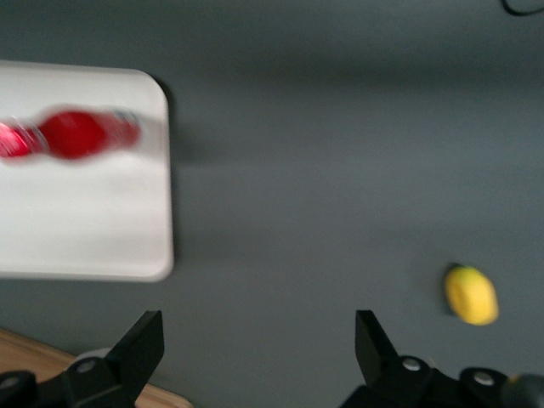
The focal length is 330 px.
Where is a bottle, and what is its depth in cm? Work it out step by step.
Pixel: (74, 133)
Endpoints: (70, 110), (70, 159)
Size in the image = 159 - 110 = 49 px
Physical size: about 4.0 cm
Distance = focal length * physical size / size in the image = 330 * 4.0 / 49 = 26.9 cm
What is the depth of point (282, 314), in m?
0.473
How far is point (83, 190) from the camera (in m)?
0.407
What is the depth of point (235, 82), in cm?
38.4
